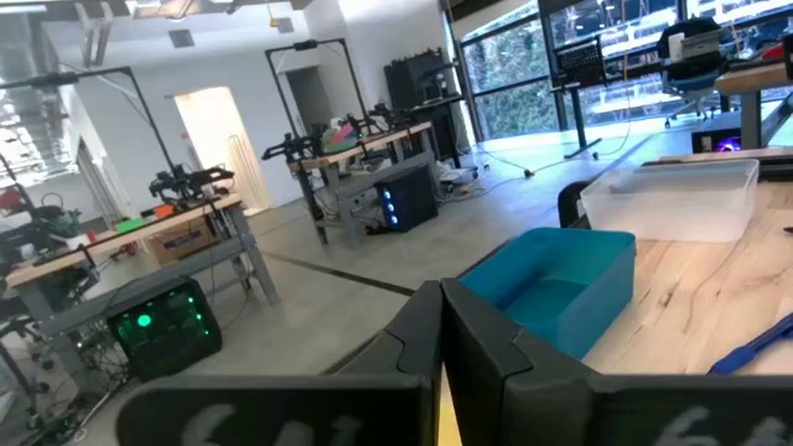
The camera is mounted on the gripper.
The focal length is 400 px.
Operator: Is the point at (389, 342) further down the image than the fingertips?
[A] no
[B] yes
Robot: [B]
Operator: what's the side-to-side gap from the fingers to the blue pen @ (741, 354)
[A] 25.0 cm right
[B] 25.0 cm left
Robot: [A]
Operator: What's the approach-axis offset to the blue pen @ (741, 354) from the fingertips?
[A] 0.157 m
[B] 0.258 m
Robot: [A]
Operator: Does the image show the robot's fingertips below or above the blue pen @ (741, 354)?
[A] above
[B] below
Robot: [A]
